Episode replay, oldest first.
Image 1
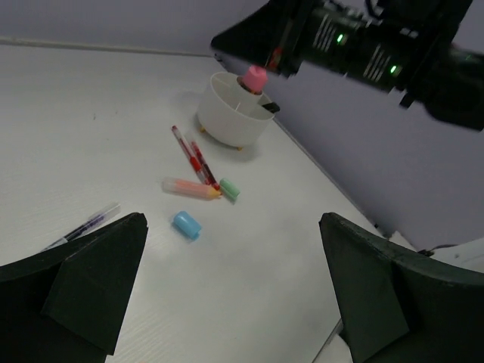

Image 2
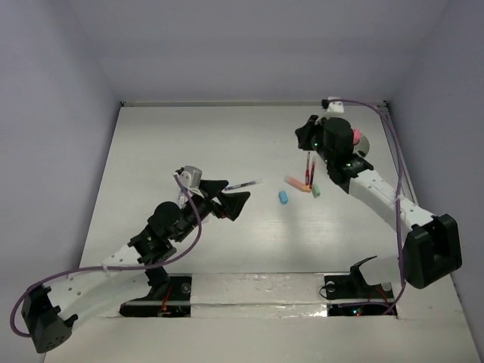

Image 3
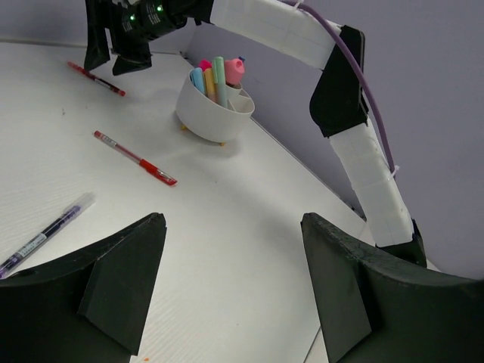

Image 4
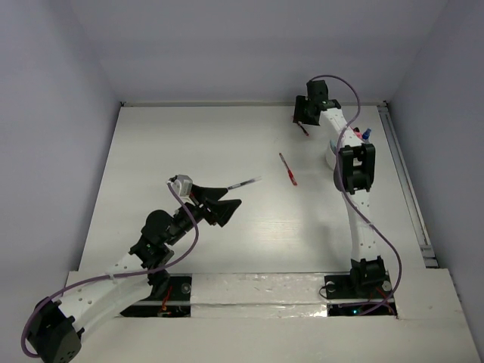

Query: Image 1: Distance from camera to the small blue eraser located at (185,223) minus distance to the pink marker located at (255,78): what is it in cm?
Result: My estimate is -13 centimetres.
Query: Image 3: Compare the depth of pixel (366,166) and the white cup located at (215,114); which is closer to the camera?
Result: Pixel (366,166) is the nearer one.
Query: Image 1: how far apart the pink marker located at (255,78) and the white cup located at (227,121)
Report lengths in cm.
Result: They're about 10 centimetres apart.
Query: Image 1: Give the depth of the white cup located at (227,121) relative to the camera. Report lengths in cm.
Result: I'd say 57 centimetres.
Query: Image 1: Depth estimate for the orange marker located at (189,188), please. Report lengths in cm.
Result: Around 48 centimetres.
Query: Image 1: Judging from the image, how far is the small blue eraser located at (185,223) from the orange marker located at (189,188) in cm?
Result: It's about 7 centimetres.
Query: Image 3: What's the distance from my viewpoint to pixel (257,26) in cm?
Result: Somewhere near 39 centimetres.
